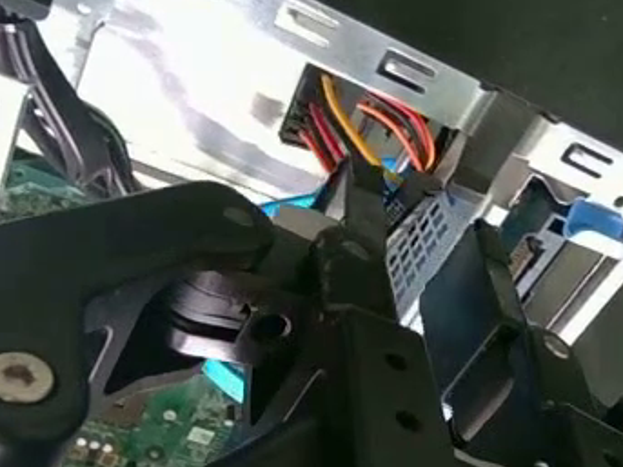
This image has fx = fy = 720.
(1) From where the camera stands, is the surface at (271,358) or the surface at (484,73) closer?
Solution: The surface at (271,358).
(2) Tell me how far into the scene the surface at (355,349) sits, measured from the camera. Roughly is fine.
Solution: 3 inches.
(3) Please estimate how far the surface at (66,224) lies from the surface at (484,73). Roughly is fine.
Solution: 3 inches.
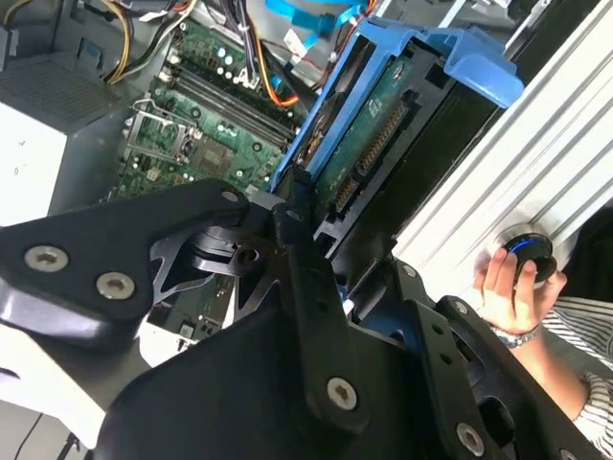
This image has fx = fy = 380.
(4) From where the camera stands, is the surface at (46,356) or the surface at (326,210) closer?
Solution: The surface at (46,356).
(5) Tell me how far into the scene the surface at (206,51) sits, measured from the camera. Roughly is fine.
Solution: 15 inches.
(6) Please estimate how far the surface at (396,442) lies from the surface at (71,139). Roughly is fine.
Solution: 13 inches.
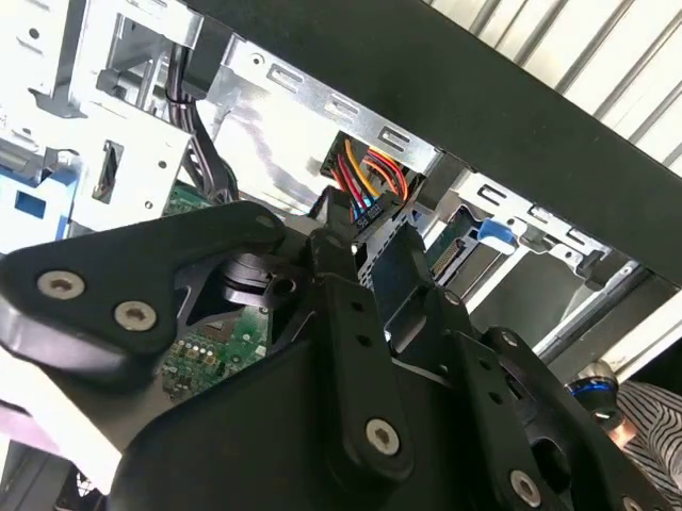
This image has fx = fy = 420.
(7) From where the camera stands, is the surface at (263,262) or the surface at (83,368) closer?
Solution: The surface at (83,368).
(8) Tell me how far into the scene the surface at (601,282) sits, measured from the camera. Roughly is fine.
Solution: 8 inches.
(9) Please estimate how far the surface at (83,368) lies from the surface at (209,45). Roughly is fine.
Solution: 4 inches.
